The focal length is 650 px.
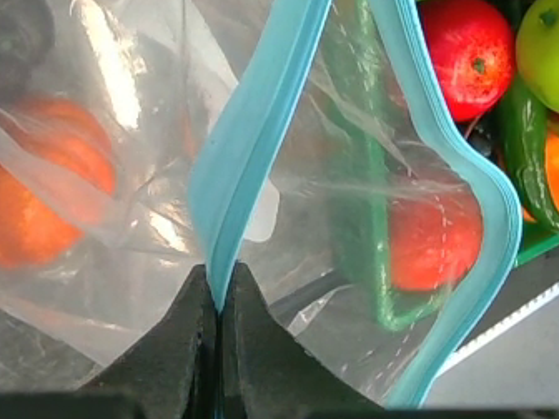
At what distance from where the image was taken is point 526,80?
380 mm

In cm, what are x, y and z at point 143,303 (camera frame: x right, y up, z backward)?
(-7.6, -5.2, -36.1)

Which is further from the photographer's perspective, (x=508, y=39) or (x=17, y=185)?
(x=508, y=39)

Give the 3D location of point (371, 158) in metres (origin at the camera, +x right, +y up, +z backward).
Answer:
(0.051, 0.029, -0.370)

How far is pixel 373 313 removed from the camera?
0.411m

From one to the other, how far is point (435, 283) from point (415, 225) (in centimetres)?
4.4

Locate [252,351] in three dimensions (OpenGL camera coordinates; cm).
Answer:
(-0.4, -2.1, -9.6)

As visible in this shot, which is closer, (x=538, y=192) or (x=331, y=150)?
(x=331, y=150)

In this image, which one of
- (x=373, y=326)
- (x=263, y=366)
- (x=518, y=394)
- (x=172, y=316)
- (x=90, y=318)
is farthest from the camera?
(x=518, y=394)

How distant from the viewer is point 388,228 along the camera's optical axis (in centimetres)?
39.0

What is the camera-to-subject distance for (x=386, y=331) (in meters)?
0.414

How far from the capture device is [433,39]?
1.216ft

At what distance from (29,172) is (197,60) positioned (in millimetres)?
112

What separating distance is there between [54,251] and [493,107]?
0.973 feet

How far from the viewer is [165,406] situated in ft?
0.243

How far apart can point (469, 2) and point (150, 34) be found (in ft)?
0.602

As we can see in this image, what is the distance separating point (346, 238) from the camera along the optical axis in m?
0.396

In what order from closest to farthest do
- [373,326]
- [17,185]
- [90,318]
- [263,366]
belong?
1. [263,366]
2. [17,185]
3. [90,318]
4. [373,326]

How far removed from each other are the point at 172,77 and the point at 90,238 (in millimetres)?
93

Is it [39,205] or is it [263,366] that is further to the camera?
[39,205]

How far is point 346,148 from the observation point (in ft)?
1.207

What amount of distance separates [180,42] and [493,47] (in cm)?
17.6

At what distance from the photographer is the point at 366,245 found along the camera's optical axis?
0.394 m
